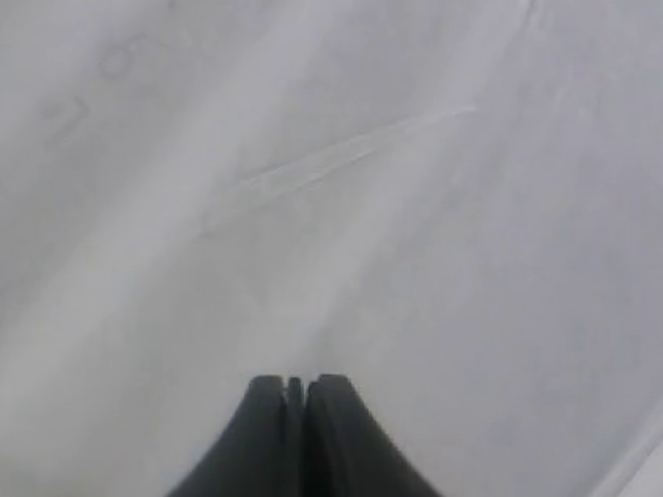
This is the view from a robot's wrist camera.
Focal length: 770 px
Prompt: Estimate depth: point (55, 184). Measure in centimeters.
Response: 66.1 centimeters

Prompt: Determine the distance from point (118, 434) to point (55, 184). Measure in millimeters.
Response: 250 millimeters

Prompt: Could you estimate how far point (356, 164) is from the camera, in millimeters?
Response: 785 millimeters

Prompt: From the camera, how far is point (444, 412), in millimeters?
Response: 915 millimeters

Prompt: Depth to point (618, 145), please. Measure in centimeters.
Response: 92.5 centimeters

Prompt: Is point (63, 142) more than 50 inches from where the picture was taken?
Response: no

